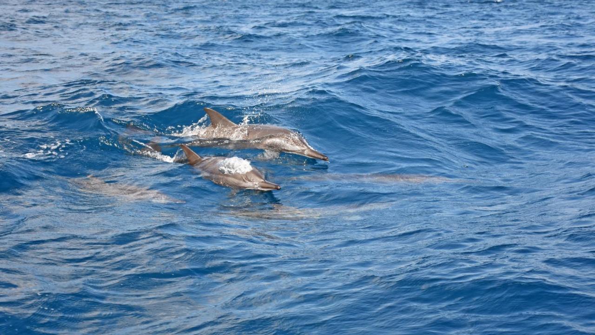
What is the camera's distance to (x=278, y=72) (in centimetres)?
2231

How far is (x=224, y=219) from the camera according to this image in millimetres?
10586

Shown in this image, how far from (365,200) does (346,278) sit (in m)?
3.66

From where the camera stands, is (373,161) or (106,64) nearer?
(373,161)

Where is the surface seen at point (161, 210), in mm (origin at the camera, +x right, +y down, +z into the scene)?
(-2433, 759, 11023)

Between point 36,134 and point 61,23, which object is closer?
point 36,134

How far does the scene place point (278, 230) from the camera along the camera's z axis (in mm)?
10141

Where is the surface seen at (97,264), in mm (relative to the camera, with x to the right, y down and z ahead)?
(-2793, 1346, 8625)

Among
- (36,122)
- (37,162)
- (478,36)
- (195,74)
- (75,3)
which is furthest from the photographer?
(75,3)

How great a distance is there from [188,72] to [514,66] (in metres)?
11.9

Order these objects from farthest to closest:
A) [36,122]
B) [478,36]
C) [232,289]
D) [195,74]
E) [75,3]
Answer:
1. [75,3]
2. [478,36]
3. [195,74]
4. [36,122]
5. [232,289]

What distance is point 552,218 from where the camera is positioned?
10203 mm

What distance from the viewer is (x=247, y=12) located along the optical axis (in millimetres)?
37031

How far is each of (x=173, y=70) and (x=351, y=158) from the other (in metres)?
10.8

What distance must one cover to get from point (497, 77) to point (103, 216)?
1464cm

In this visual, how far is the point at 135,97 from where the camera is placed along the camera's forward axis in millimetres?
19047

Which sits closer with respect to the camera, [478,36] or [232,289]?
[232,289]

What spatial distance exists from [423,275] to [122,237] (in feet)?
15.1

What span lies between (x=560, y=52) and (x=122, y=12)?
25.0 metres

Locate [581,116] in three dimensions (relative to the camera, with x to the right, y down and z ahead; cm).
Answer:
(786, -142, 1709)

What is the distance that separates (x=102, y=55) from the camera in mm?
25500

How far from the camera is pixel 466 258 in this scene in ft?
28.3

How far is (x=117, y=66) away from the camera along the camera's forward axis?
23297 millimetres
